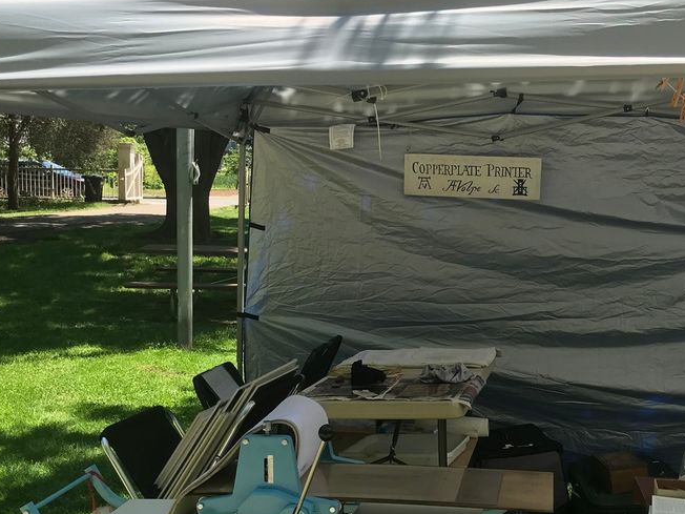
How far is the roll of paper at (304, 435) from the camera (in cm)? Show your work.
Edges: (269, 413), (312, 467)
Actual size ≈ 16.6 cm
Size in pixels = √((312 − 269)² + (467 − 413)²) = 69 px
Focal length ≈ 970 px
Depth = focal length × actual size / size in pixels = 970 × 16.6 / 69 = 233.4 cm
